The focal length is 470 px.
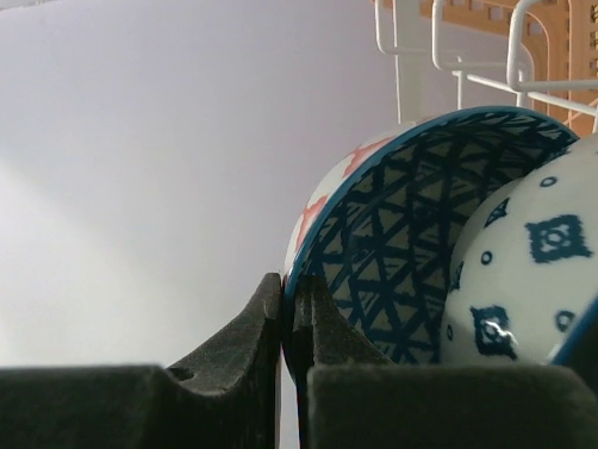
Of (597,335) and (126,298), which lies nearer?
(597,335)

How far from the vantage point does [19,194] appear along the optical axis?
75.7 cm

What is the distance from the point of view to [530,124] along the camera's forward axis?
152mm

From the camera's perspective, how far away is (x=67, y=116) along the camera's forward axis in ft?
2.354

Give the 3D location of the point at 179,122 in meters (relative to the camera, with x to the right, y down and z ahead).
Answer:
(-0.167, -0.143, 0.659)

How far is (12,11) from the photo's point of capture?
732 mm

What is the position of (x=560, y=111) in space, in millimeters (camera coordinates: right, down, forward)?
(243, -105, 425)

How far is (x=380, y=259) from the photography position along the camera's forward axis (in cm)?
18.4

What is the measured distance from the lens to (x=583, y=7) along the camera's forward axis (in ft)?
1.145

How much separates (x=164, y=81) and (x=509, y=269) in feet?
2.118

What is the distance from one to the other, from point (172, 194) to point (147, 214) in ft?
0.167

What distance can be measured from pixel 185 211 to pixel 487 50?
0.440 m

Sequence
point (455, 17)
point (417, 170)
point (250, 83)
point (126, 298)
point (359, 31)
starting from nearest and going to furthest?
1. point (417, 170)
2. point (455, 17)
3. point (359, 31)
4. point (250, 83)
5. point (126, 298)

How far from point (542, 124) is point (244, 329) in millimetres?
120

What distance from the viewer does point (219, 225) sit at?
0.649 meters

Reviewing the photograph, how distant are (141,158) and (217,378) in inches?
25.88

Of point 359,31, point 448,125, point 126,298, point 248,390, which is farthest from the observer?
point 126,298

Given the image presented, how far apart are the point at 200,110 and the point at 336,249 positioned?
0.522 m

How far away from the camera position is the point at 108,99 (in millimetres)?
693

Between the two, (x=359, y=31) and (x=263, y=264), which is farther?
(x=263, y=264)

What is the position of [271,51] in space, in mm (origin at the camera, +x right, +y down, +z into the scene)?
(-36, -225, 610)

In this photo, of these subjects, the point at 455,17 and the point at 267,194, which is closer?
the point at 455,17

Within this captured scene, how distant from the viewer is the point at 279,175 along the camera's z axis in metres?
0.618
